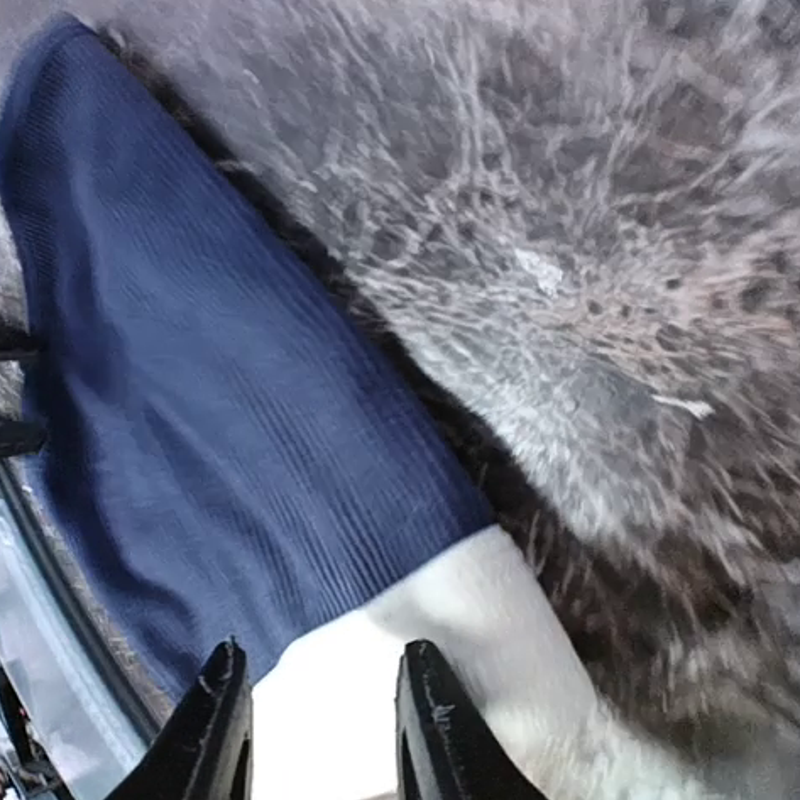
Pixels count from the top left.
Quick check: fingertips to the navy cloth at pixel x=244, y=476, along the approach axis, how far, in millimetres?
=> Approximately 47 mm.
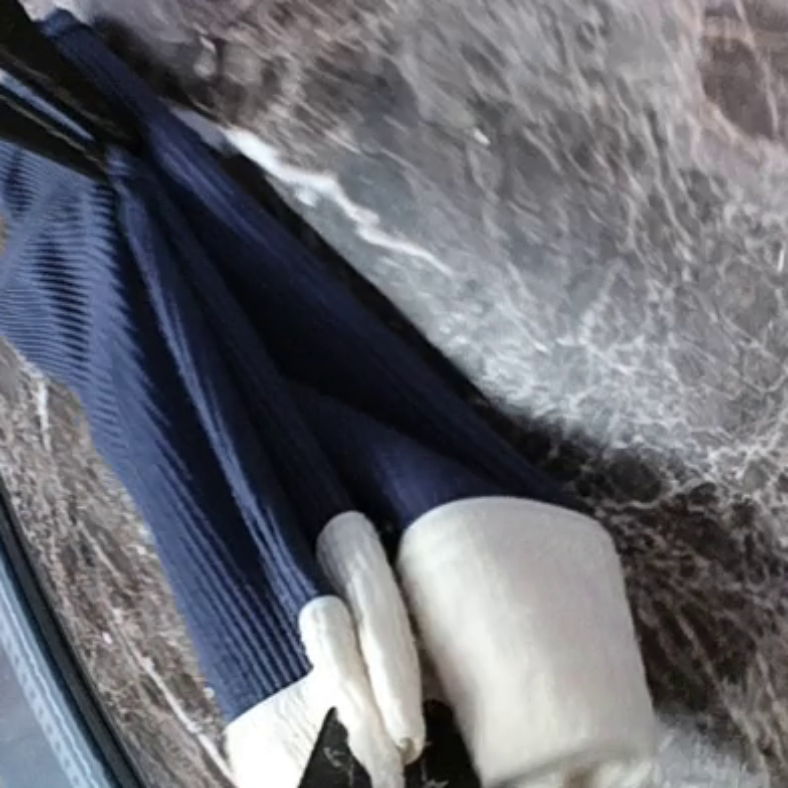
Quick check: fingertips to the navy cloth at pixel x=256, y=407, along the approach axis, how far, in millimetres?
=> Approximately 32 mm.
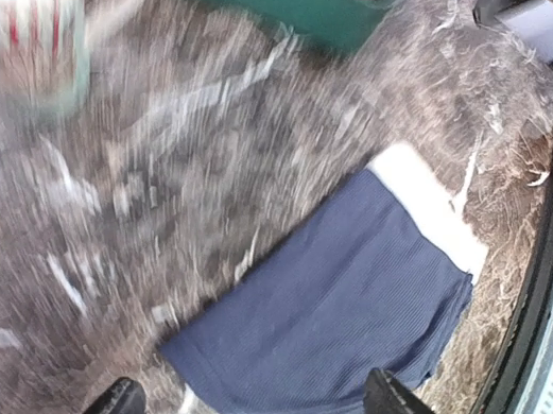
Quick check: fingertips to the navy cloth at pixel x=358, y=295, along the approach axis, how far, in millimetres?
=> Approximately 133 mm.
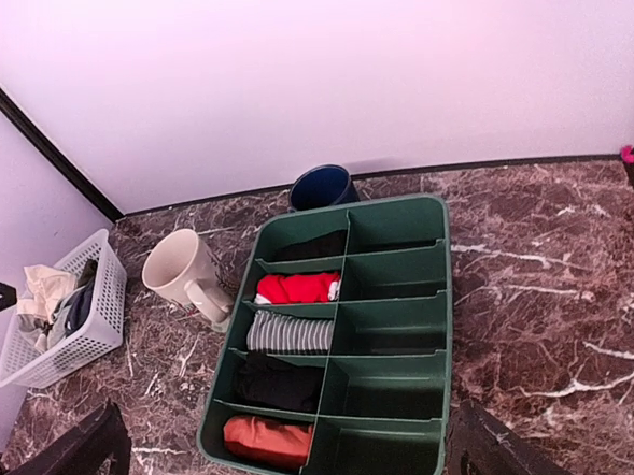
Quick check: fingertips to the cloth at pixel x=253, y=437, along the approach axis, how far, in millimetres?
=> Approximately 166 mm.
